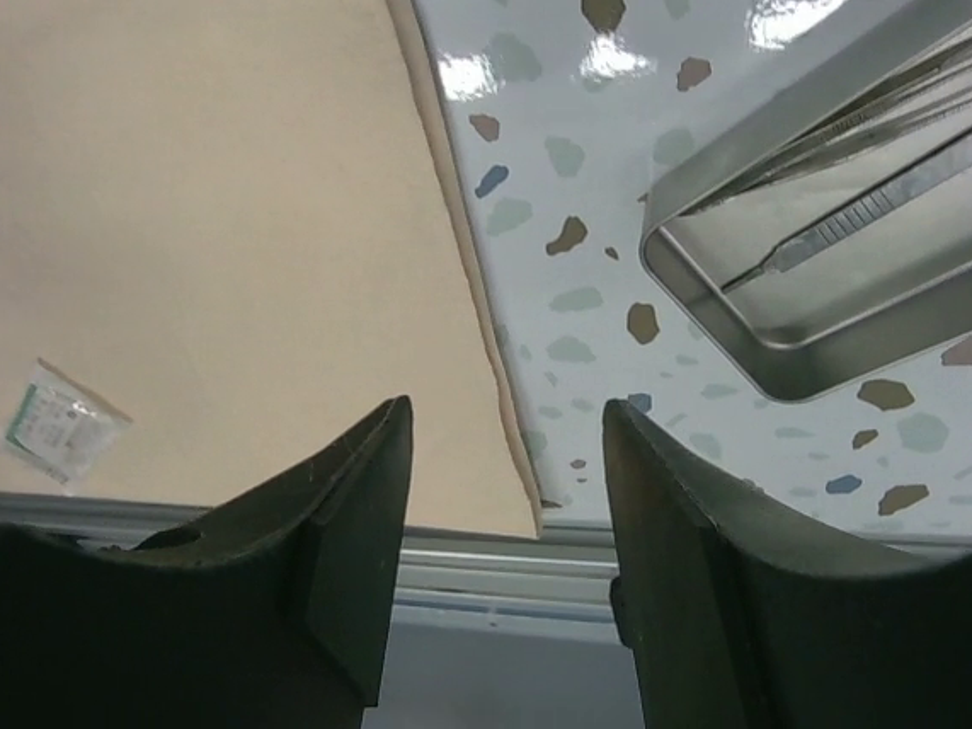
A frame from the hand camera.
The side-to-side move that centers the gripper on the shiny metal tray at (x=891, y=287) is 5.1 inches right.
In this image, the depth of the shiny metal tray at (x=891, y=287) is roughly 8.9 inches.
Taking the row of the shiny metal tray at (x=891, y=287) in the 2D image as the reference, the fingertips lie below it.
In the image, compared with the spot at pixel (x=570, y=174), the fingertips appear lower.
